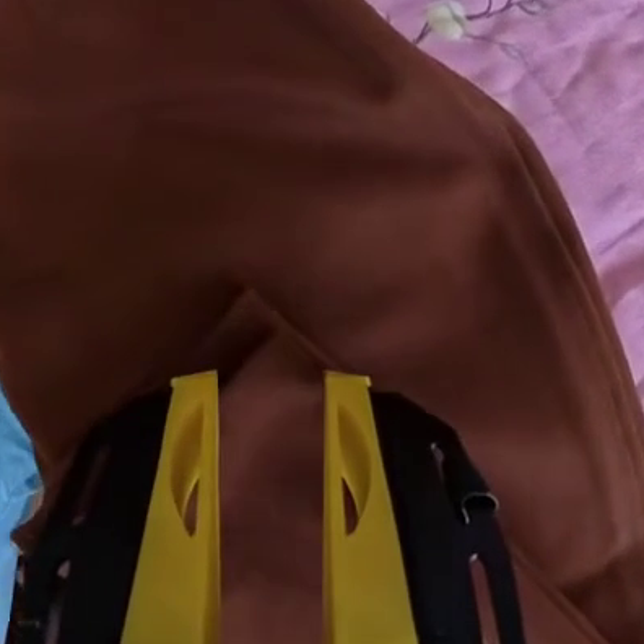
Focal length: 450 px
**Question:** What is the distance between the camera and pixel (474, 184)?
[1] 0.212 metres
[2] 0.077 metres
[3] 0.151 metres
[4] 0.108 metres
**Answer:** 1

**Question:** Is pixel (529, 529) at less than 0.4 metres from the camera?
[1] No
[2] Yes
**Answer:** 2

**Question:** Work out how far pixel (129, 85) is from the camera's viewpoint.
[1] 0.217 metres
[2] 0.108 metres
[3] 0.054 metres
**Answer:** 1

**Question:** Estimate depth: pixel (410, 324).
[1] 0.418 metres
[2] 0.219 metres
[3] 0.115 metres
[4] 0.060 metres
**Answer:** 2

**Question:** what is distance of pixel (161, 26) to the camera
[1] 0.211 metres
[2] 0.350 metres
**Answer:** 1

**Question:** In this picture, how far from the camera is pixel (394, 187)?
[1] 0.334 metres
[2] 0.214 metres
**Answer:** 2

